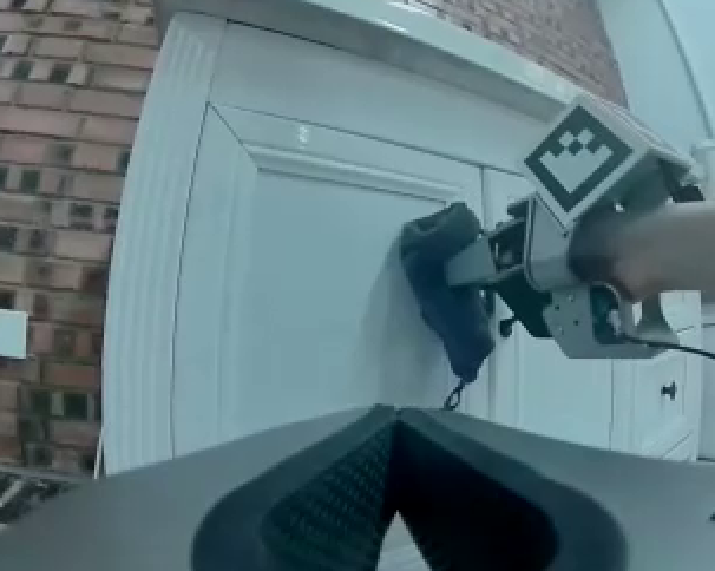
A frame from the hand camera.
Operator: Estimate depth: the point at <399, 173>.
Robot: 347 mm
Operator: Estimate depth: the point at <697, 293>.
Robot: 613 mm
Operator: Estimate depth: the point at <392, 281>.
Robot: 341 mm
